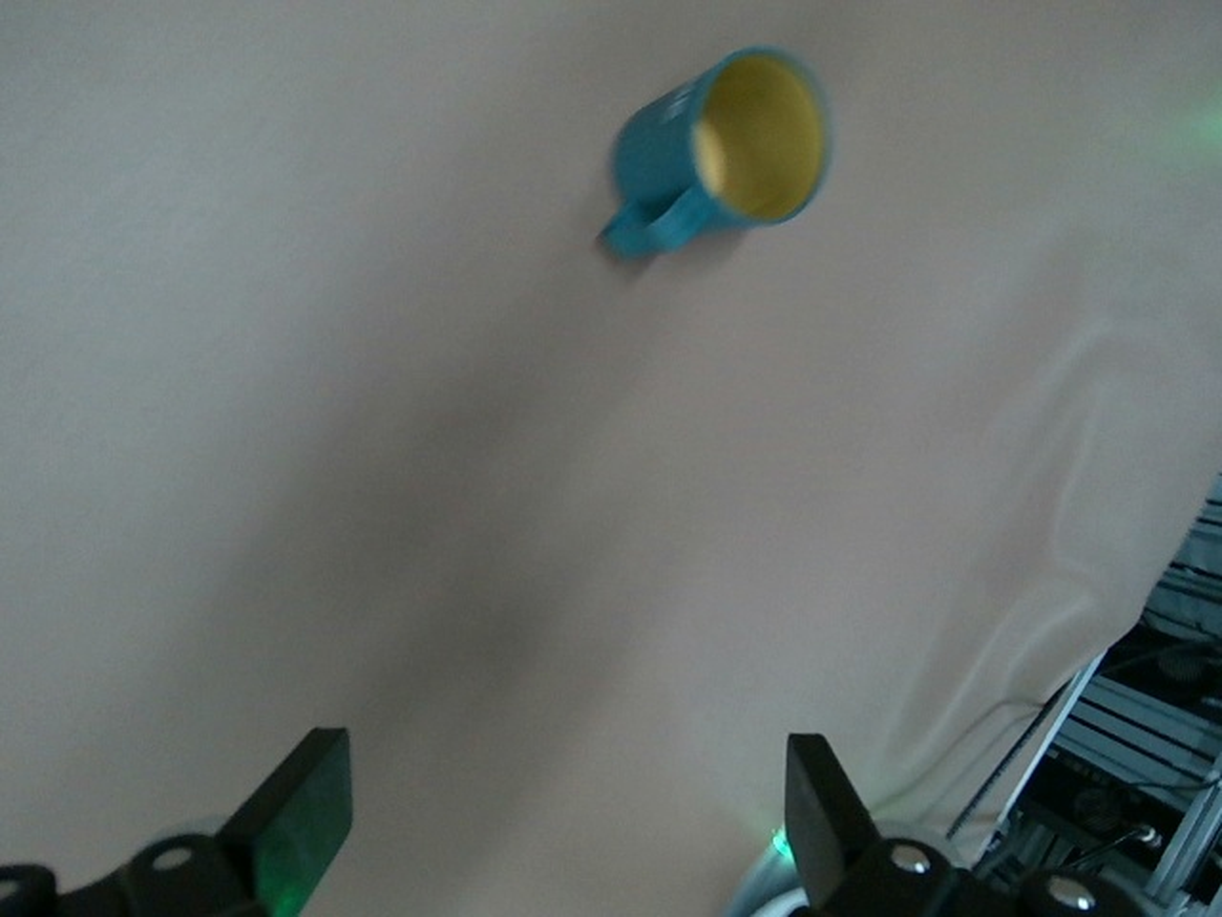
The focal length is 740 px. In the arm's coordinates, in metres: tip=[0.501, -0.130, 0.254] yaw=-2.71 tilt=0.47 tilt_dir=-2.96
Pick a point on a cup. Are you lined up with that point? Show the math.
Cup: pixel (728, 151)
Where the gripper would land: (381, 498)
Error right in the picture ≈ 0.201 m
Error up in the picture ≈ 0.184 m
Picture right, in the arm's axes = (cos(yaw), sin(yaw)) = (cos(-2.71), sin(-2.71)) = (-0.908, -0.418)
Picture up, in the arm's axes = (-sin(yaw), cos(yaw)) = (0.418, -0.908)
Move = error right · picture right + error up · picture up = 0.201 · (-0.908, -0.418) + 0.184 · (0.418, -0.908) = (-0.106, -0.251) m
Goal = tip + move = (0.501, -0.130) + (-0.106, -0.251) = (0.395, -0.381) m
Distance to move = √((-0.106)² + (-0.251)²) = 0.272 m
Lined up (within 0.02 m)? 0.272 ≥ 0.02, so no
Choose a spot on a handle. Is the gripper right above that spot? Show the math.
Handle: pixel (634, 237)
Where the gripper would land: (381, 498)
Error right in the picture ≈ 0.137 m
Error up in the picture ≈ 0.134 m
Picture right, in the arm's axes = (cos(yaw), sin(yaw)) = (cos(-2.71), sin(-2.71)) = (-0.908, -0.418)
Picture up, in the arm's axes = (-sin(yaw), cos(yaw)) = (0.418, -0.908)
Move = error right · picture right + error up · picture up = 0.137 · (-0.908, -0.418) + 0.134 · (0.418, -0.908) = (-0.068, -0.179) m
Goal = tip + move = (0.501, -0.130) + (-0.068, -0.179) = (0.433, -0.309) m
Distance to move = √((-0.068)² + (-0.179)²) = 0.191 m
Lined up (within 0.02 m)? 0.191 ≥ 0.02, so no
